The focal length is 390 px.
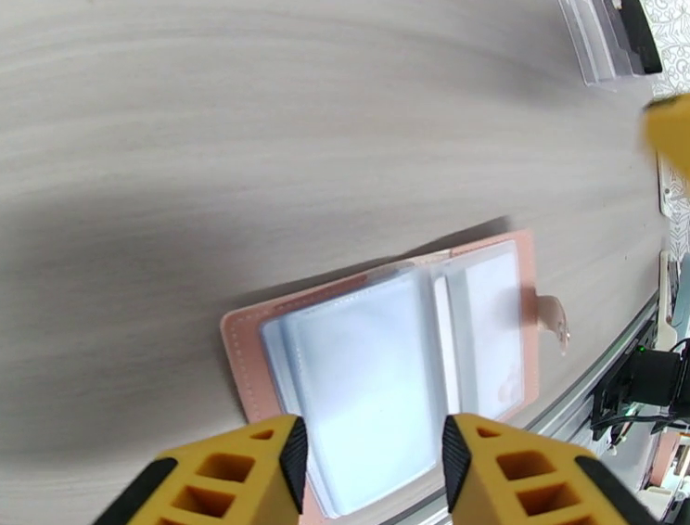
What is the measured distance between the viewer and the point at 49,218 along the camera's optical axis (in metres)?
0.092

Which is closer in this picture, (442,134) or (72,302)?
(72,302)

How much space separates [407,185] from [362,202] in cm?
2.5

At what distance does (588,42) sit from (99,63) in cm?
38.2

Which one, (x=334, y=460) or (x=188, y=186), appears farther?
(x=334, y=460)

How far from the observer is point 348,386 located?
0.142 metres

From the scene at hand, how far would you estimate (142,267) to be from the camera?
110 millimetres

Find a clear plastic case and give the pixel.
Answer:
[618, 30]

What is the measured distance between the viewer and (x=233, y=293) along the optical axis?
0.416 feet

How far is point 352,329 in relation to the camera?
0.141m

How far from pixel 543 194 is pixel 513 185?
0.035 metres

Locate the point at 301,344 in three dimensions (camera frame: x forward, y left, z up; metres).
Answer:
(0.132, 0.015, -0.028)

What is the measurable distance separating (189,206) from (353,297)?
0.066 metres

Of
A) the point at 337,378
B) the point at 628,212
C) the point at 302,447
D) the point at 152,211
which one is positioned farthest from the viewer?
the point at 628,212

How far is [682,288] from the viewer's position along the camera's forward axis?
39.7 centimetres

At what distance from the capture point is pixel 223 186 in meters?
0.123

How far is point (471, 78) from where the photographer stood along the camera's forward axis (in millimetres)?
183

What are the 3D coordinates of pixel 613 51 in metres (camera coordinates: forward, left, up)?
(0.252, -0.249, 0.195)
